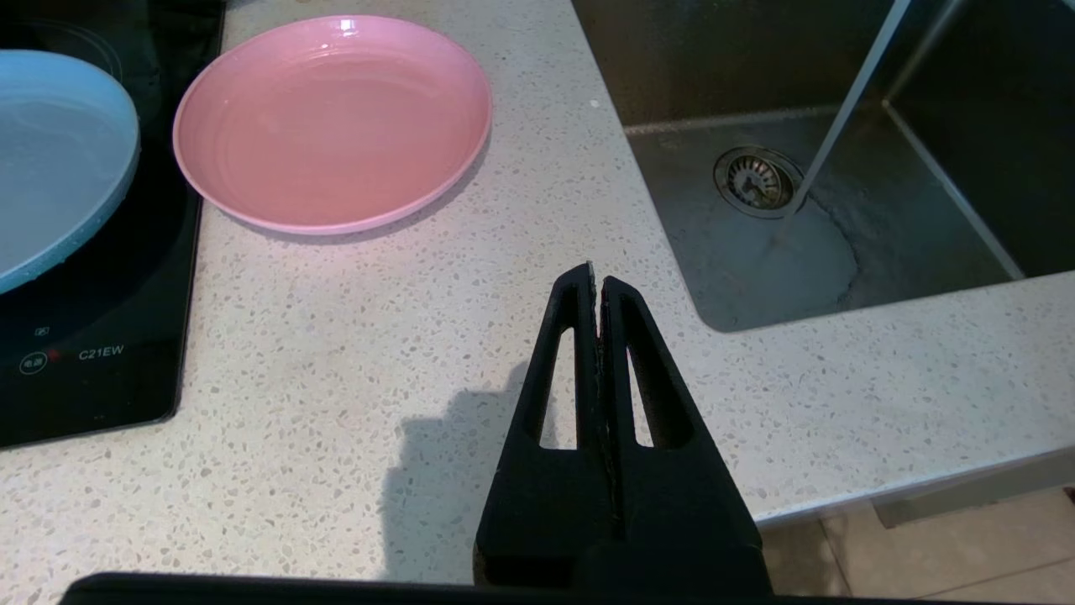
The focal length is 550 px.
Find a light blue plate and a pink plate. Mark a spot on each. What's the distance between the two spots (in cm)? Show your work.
Light blue plate: pixel (56, 160), depth ≈ 32.7 cm
Pink plate: pixel (332, 123), depth ≈ 36.4 cm
Difference in the image plane ≈ 15.8 cm
Depth difference = 36.4 - 32.7 = 3.7 cm
Straight-line distance = sqrt(difference in the image plane^2 + depth difference^2) = sqrt(15.8^2 + 3.7^2) = 16.2 cm
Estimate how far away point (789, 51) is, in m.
0.660
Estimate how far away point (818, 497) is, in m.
0.263
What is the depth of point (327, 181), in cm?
33.5
